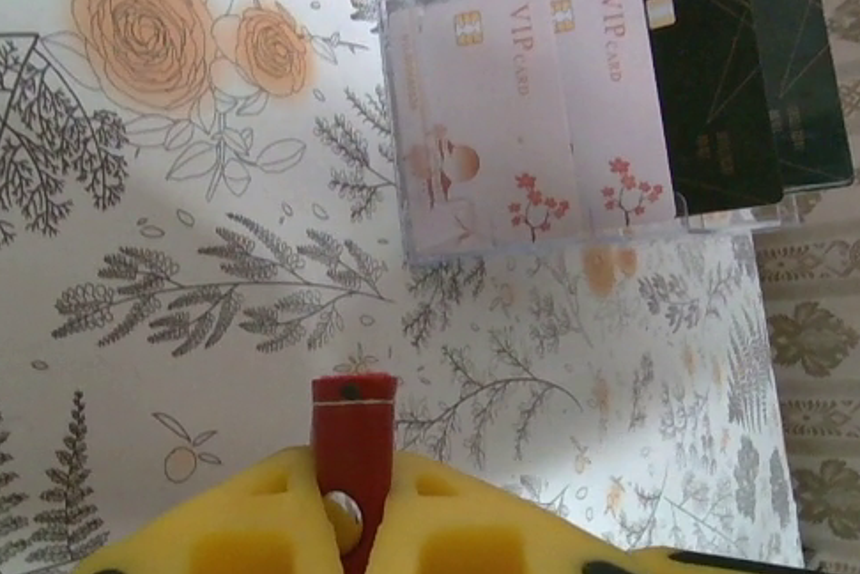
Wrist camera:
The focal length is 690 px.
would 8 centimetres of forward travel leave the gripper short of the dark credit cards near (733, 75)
Yes
